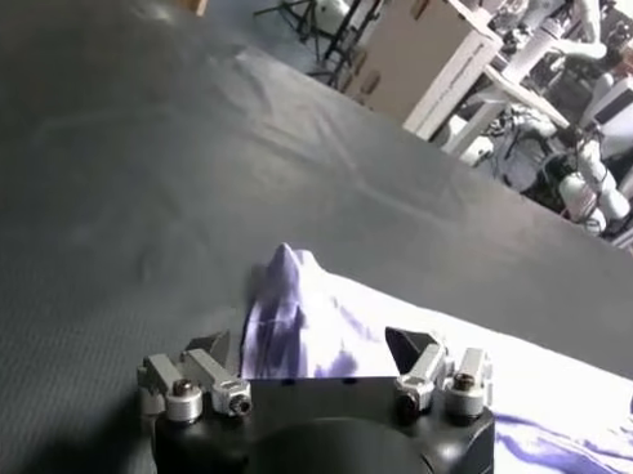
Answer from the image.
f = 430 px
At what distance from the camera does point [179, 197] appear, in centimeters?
28.7 cm
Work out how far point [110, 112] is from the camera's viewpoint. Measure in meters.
0.305 m
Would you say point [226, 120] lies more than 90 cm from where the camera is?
no
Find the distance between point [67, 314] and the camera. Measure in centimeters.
19.5 cm
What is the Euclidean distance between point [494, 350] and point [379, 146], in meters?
0.271 m
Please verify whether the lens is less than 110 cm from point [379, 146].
yes
